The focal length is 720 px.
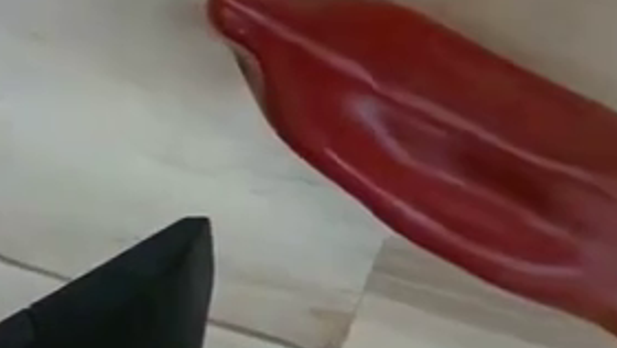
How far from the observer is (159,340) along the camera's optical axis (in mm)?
87

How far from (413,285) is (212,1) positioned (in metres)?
0.088

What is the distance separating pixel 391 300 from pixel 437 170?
5.8 centimetres

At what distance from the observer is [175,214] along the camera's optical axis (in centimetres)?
18.5

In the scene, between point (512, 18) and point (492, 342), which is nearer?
point (512, 18)

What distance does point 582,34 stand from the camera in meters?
0.152

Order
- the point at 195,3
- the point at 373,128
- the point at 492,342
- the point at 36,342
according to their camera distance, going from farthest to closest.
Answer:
1. the point at 492,342
2. the point at 195,3
3. the point at 373,128
4. the point at 36,342

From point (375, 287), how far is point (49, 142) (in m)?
0.089

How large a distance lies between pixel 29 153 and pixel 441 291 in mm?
109

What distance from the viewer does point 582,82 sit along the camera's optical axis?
0.157m

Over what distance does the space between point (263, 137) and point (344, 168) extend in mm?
35

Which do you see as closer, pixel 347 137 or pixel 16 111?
pixel 347 137

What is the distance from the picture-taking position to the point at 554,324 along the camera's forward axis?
7.29 inches

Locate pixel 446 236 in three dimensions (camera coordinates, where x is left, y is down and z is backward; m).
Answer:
(-0.028, 0.013, -0.146)

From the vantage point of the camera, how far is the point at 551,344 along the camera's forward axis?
0.616 ft

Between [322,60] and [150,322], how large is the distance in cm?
7.0

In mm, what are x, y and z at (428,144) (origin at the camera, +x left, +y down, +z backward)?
(-24, -6, -140)

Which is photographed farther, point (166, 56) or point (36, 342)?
point (166, 56)

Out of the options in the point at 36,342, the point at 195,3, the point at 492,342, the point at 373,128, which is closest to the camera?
the point at 36,342

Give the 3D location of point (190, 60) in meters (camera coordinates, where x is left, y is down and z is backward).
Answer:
(0.027, -0.026, -0.167)

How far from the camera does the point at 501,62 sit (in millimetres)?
148

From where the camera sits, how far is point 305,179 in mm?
176

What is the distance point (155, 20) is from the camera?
0.538 ft
